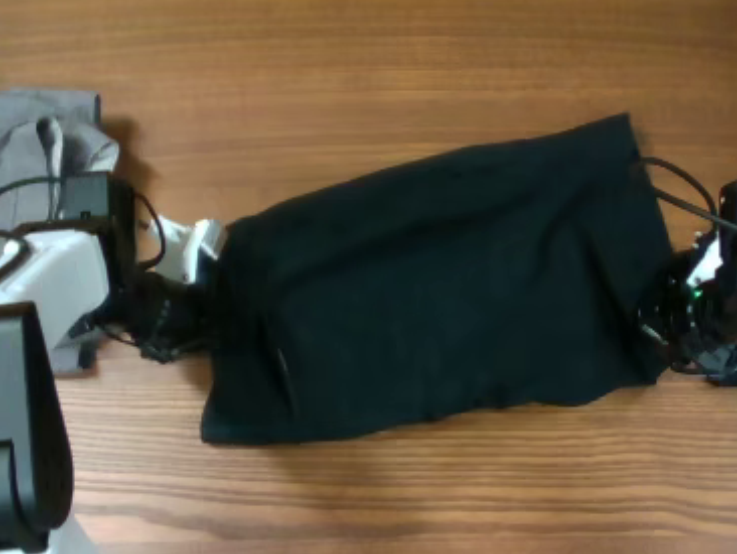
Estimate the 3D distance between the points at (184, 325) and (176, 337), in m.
0.014
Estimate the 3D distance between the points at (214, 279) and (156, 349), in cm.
9.2
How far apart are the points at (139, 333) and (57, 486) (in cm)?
31.1
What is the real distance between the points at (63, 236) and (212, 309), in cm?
18.1
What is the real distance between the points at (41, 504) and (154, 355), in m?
0.383
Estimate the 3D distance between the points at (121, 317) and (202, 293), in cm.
8.2
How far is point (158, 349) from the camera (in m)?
0.854
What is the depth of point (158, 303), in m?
0.799
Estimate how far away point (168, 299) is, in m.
0.808
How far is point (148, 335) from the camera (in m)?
0.812
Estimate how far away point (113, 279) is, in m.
0.708
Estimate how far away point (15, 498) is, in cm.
48.0
